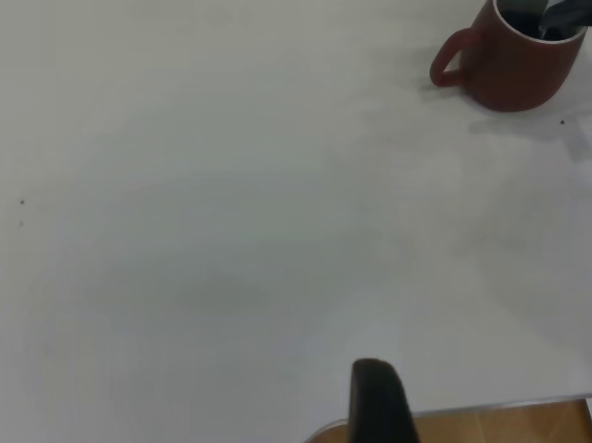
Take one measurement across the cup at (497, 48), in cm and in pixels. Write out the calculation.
Physical size ≈ 9.9 cm
Opposite edges: (460, 30), (562, 82)
Size in the image = √((562 − 460)² + (82 − 30)²) = 114 px
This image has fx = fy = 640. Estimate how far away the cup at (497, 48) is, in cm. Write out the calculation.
Distance from the camera = focal length × physical size ÷ size in the image = 640 × 9.9 ÷ 114 = 55.6 cm
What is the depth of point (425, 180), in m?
0.56
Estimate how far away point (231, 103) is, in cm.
59.6
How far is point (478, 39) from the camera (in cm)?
53.9
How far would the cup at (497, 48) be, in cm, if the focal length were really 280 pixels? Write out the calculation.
Distance from the camera = focal length × physical size ÷ size in the image = 280 × 9.9 ÷ 114 = 24.3 cm
